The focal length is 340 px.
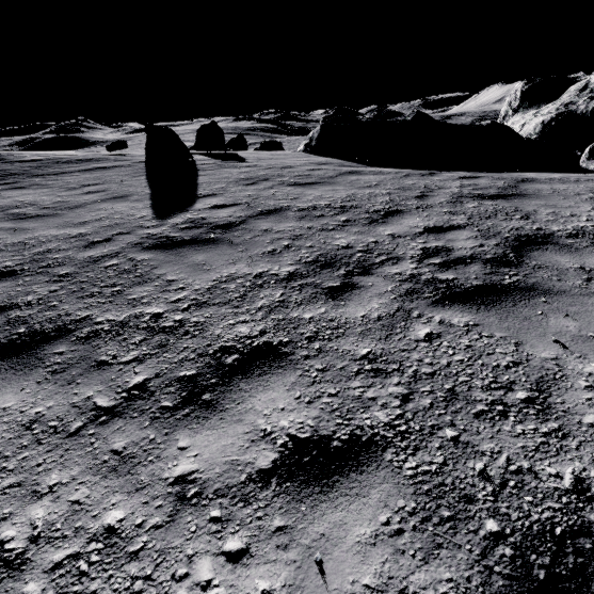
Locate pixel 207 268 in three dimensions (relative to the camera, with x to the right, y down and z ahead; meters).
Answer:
(-1.13, -0.37, 4.39)

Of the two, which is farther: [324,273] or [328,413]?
[324,273]

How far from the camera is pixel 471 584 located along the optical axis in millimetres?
1365

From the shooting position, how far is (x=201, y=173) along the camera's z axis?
10.3m

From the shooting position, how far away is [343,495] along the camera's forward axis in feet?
5.69

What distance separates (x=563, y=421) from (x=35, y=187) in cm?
1237

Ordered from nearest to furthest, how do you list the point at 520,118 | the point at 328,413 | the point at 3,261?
1. the point at 328,413
2. the point at 3,261
3. the point at 520,118

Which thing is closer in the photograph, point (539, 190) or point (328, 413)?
point (328, 413)

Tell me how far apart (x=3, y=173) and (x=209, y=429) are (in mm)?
15011

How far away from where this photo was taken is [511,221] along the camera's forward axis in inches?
200

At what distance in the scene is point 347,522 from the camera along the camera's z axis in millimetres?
1624

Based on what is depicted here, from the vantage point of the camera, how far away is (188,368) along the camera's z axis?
8.92ft

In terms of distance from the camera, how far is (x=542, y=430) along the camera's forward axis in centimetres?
195

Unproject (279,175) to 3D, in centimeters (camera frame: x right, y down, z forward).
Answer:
(-45, -331, 936)

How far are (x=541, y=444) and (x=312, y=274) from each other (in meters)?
2.67

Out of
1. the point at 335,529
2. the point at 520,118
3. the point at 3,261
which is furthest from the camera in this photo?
the point at 520,118

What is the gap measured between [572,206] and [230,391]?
6342mm

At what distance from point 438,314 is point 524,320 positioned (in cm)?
70

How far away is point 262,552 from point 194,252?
157 inches

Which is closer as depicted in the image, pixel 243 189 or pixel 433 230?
pixel 433 230

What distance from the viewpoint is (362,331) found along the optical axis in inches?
116

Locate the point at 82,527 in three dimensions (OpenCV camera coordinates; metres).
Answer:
(-1.06, 1.15, 1.73)

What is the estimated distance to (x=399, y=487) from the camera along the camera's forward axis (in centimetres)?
174
